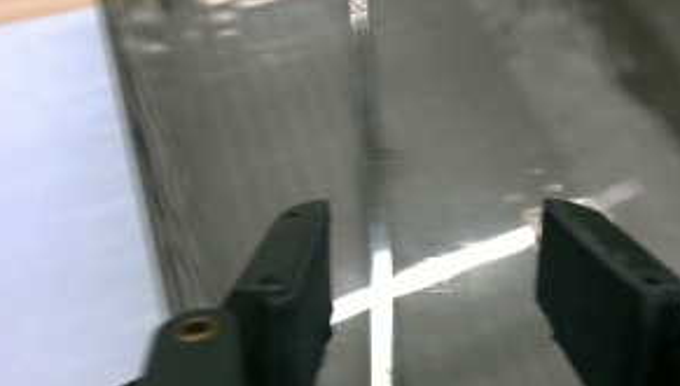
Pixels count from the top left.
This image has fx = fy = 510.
Q1. From this vantage point, how far off is the thin metal rod at (372, 157)? Reply in plain English.
A1. 21.6 cm or so.

Q2. From this vantage point, how far off is the surface at (66, 97)? Reply in plain English.
A2. Looks like 23.7 cm.

Q3. Tell me how far into the scene the surface at (323, 178) sits, measured from the camera. Reply in plain English.
A3. Close to 21.3 cm.

Q4. Which lies at the greater depth: the surface at (477, 8) or the surface at (531, 370)? Reply in plain English.
A4. My answer is the surface at (477, 8).

